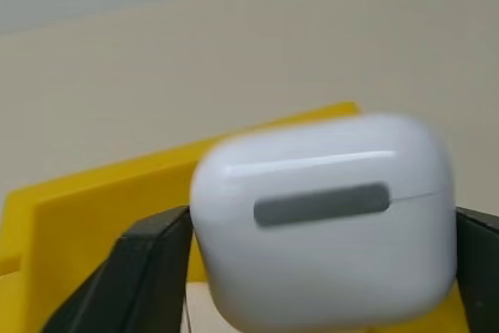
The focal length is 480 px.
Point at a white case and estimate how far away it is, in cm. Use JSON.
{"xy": [325, 224], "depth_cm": 8.6}
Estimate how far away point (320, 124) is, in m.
0.092
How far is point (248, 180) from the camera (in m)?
0.087
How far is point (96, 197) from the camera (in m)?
0.148
